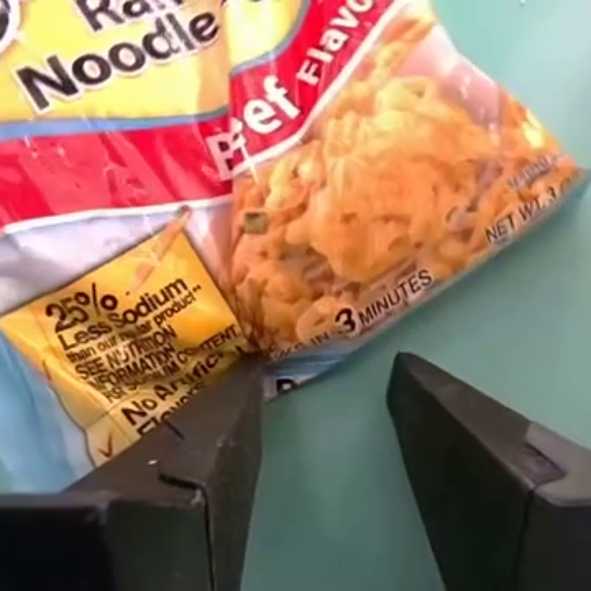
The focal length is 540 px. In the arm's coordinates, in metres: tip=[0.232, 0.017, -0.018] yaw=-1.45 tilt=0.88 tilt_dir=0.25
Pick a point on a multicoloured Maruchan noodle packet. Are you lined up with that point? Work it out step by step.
Multicoloured Maruchan noodle packet: at (189, 179)
Where the gripper would land, going straight down: (344, 392)
Offset right in the image ~ -0.025 m
Offset up in the image ~ 0.031 m
Image right, in the arm's axes = (cos(yaw), sin(yaw)) = (cos(-1.45), sin(-1.45)) = (0.121, -0.993)
Image up, in the arm's axes = (-sin(yaw), cos(yaw)) = (0.993, 0.121)
Move = offset right * image right + offset up * image up = -0.025 * (0.121, -0.993) + 0.031 * (0.993, 0.121) = (0.028, 0.029) m
Target = tip + move = (0.232, 0.017) + (0.028, 0.029) = (0.260, 0.046) m
Distance to move = sqrt(0.028**2 + 0.029**2) = 0.040 m
Lined up (within 0.02 m)? 0.040 >= 0.02, so no
